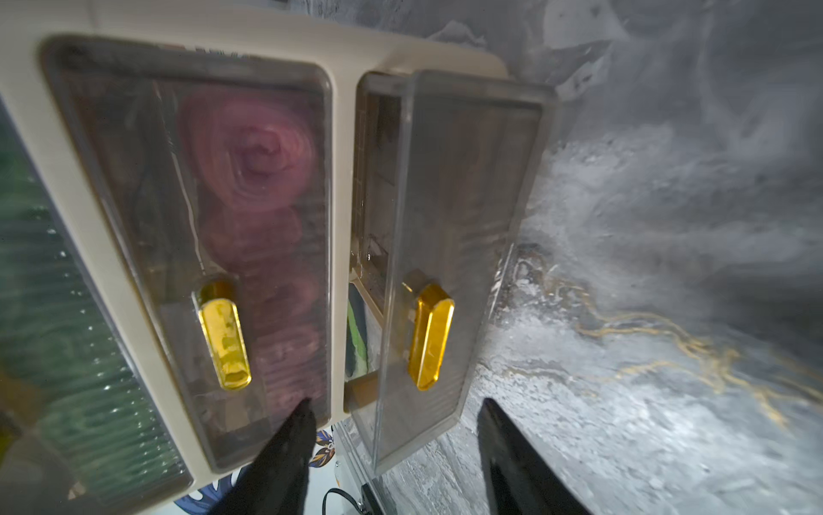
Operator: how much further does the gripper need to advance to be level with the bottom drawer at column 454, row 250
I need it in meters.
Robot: 0.041 m
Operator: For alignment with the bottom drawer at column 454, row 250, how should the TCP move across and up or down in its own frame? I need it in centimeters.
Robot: right: 2.1 cm, then up: 3.7 cm
